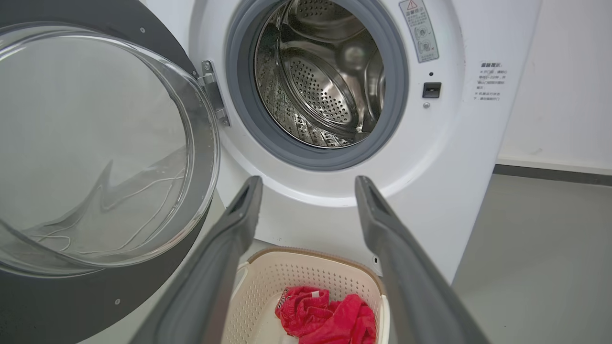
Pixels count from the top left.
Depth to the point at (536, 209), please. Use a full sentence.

The point at (536, 209) has a depth from the camera of 72.9 cm.

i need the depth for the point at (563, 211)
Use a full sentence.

The point at (563, 211) is at a depth of 70.3 cm.

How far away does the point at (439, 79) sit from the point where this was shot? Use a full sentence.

The distance from the camera to the point at (439, 79) is 33.0 cm.

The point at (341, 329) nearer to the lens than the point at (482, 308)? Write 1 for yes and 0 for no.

1

